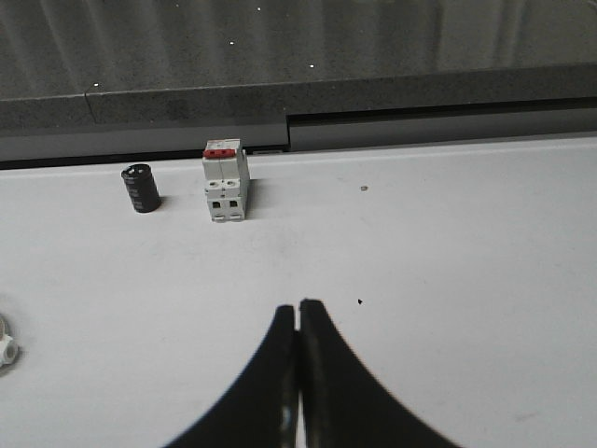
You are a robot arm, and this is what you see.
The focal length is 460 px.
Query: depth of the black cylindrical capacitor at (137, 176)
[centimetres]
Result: 48 centimetres.
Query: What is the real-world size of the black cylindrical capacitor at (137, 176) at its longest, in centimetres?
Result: 5 centimetres.
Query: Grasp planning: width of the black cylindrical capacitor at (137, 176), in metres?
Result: 0.03 metres.
